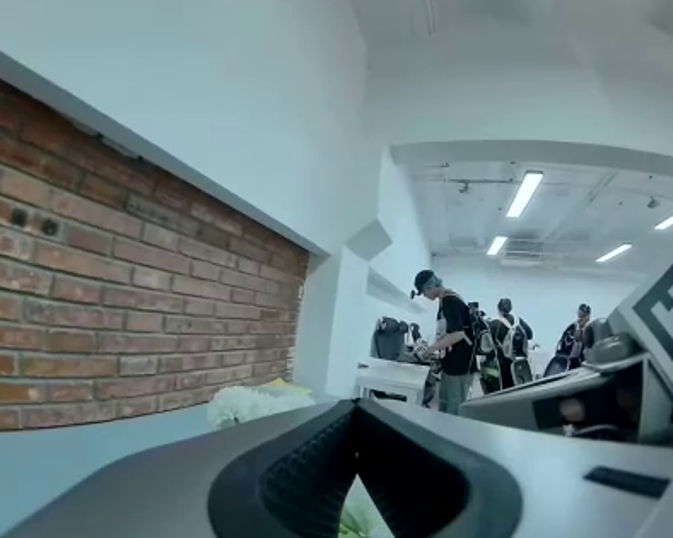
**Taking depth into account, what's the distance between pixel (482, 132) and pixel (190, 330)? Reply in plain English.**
The distance of pixel (482, 132) from pixel (190, 330) is about 1.63 meters.

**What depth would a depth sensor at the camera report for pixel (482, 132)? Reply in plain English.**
Relative to the camera, pixel (482, 132) sits at a depth of 1.20 meters.

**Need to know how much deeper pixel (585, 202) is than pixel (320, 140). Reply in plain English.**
Subtracting the depth of pixel (320, 140) from that of pixel (585, 202) gives 1.80 meters.

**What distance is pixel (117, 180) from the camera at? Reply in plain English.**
The camera sees pixel (117, 180) at a depth of 0.51 meters.

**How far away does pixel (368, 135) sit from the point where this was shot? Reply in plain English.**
Along the camera's viewing axis, pixel (368, 135) is 1.42 meters out.

